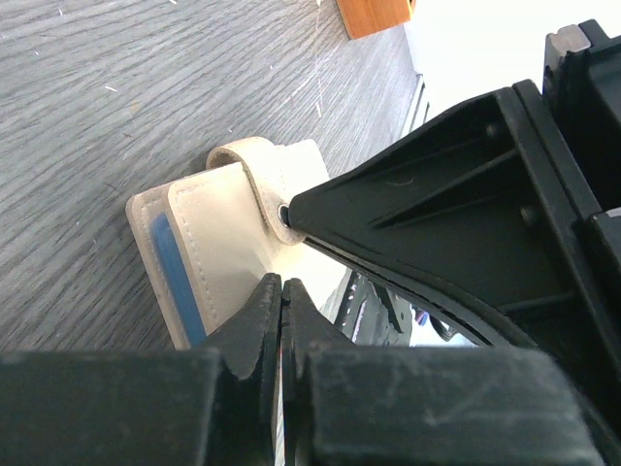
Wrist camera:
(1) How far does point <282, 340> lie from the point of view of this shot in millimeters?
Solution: About 92 millimeters
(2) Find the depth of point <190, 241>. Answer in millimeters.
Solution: About 115 millimeters
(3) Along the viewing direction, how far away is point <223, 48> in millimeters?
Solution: About 171 millimeters
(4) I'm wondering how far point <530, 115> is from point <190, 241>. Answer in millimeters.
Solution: About 97 millimeters
